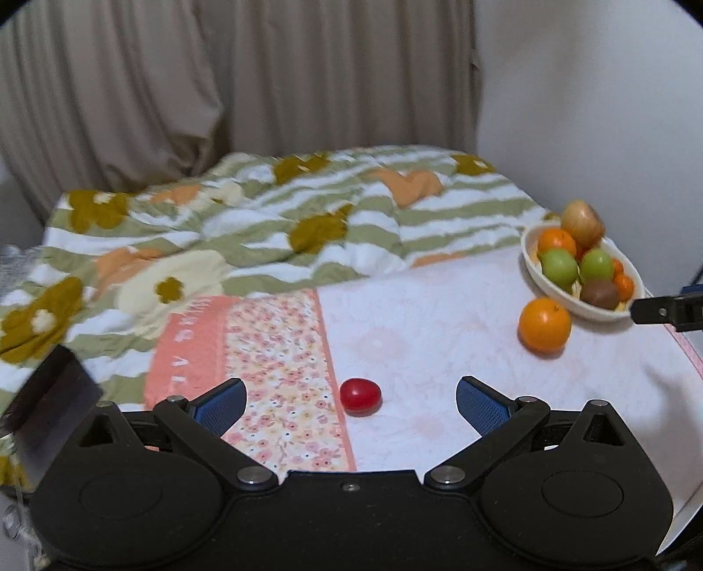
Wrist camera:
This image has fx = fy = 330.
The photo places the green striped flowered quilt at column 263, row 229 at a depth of 802 mm.
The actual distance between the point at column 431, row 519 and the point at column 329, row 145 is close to 1495 mm.
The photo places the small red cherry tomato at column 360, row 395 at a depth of 264 mm.
